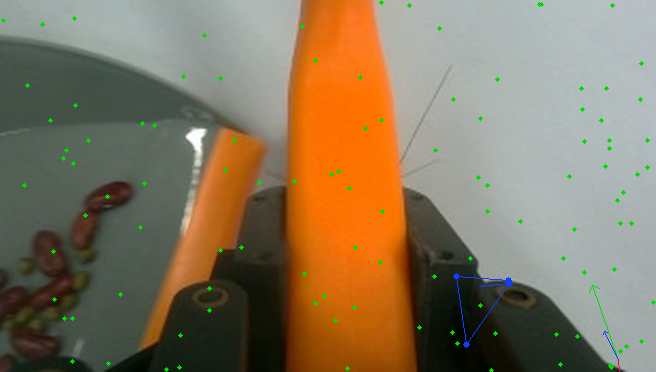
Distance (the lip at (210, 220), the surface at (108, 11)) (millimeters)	99
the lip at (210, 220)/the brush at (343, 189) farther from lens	lip
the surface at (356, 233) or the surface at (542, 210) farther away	surface at (542, 210)
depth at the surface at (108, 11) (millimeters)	176
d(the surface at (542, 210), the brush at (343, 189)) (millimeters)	104
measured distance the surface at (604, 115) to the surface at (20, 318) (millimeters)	216
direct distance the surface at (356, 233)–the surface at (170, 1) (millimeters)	143
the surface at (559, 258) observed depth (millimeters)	160
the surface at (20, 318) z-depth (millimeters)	134
